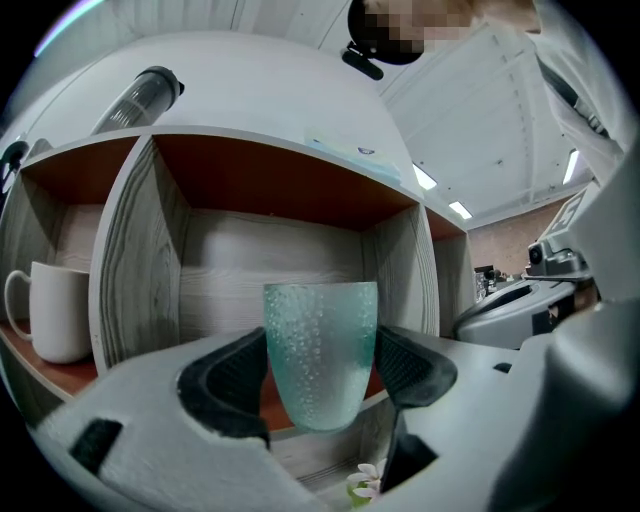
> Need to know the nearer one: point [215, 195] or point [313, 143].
Point [313, 143] is closer.
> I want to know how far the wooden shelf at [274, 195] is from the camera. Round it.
Depth: 17 cm.
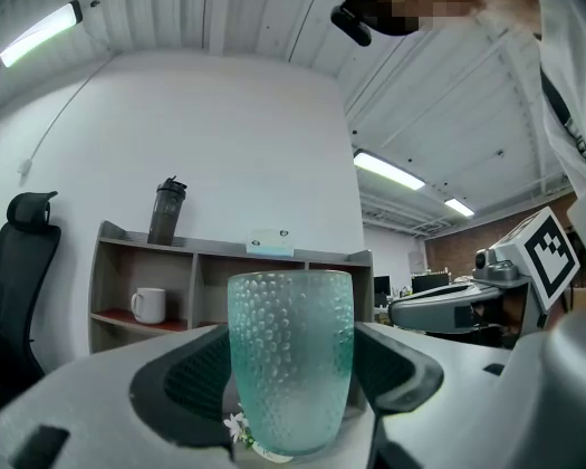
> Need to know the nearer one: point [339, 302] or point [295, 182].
Point [339, 302] is closer.
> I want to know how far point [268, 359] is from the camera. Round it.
Depth: 7 cm.
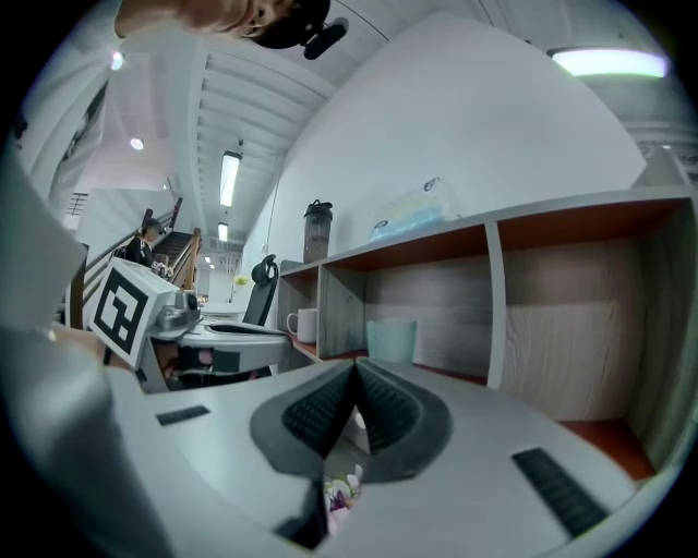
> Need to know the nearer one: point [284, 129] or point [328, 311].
Point [328, 311] is closer.
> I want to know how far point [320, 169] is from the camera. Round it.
Depth: 74 cm.
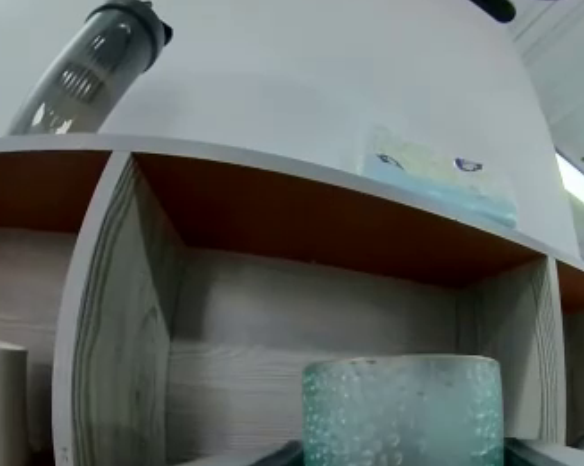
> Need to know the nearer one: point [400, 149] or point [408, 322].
Point [400, 149] is closer.
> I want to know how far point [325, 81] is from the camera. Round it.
Depth: 38 cm.
